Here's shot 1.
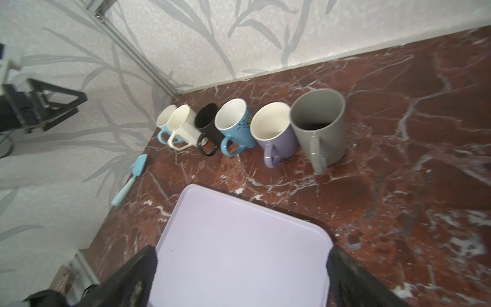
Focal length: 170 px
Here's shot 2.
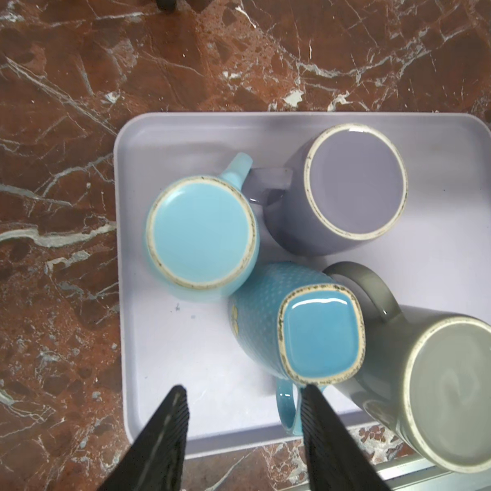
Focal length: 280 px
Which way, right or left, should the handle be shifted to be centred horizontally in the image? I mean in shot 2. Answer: left
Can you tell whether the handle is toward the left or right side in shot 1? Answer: left
